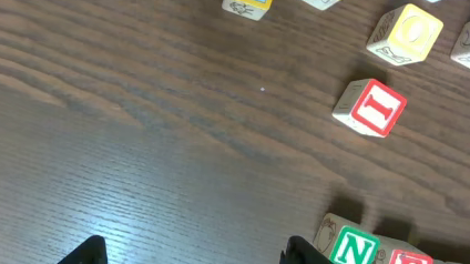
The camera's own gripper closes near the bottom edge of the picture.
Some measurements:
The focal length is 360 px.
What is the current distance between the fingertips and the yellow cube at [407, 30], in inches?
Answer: 9.0 in in a straight line.
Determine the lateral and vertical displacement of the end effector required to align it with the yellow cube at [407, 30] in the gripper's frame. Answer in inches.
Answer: Move the gripper 5.7 in to the right and 1.1 in up.
